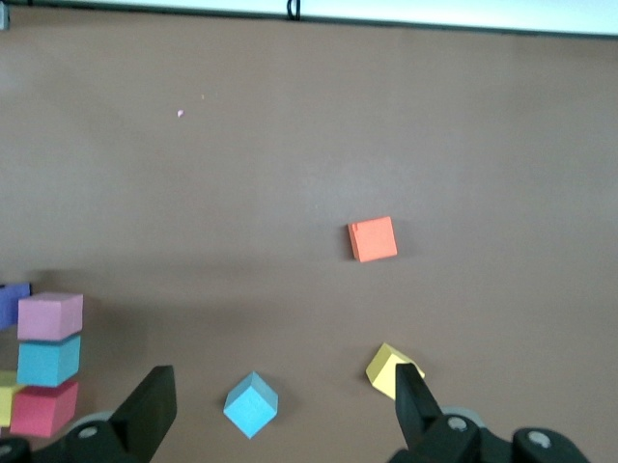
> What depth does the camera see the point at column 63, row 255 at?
approx. 24.2 in
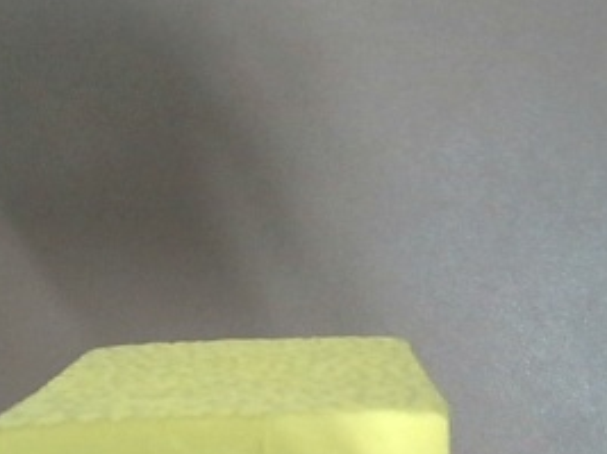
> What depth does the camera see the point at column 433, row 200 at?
approx. 11.9 in
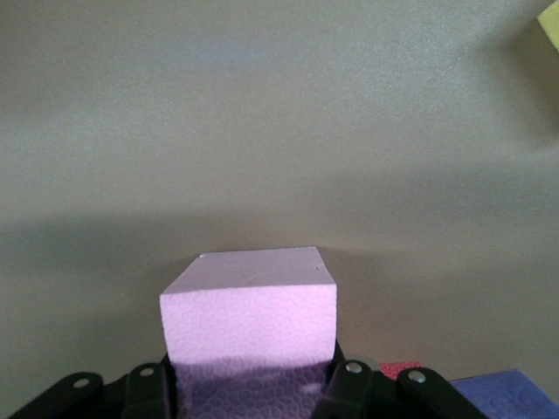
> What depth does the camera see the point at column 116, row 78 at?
approx. 6.5 in
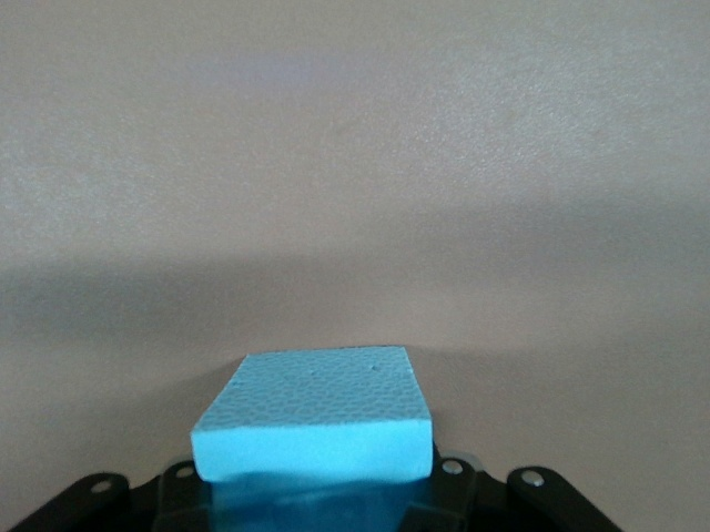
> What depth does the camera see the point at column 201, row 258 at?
approx. 6.1 in
